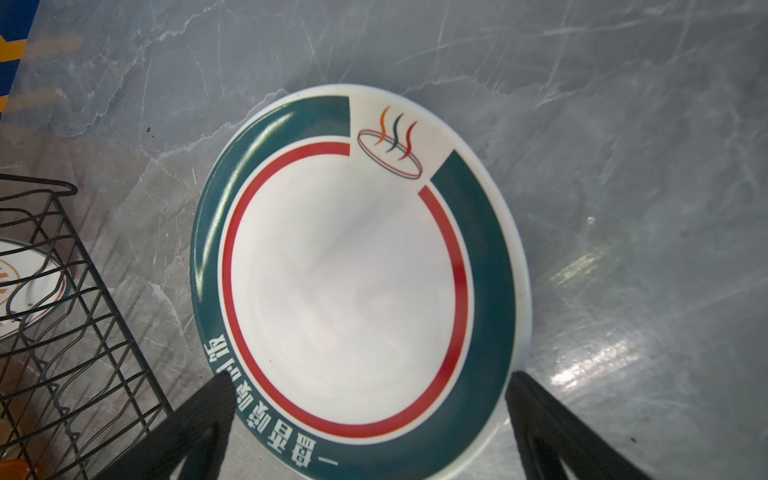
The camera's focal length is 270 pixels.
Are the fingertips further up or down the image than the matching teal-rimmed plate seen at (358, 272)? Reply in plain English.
The fingertips are further down in the image.
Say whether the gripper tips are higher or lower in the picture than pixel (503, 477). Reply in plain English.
The gripper tips are higher in the picture.
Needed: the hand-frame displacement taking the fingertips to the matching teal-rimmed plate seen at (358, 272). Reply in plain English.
Estimate: 7 mm left, 4 mm up and 60 mm forward.
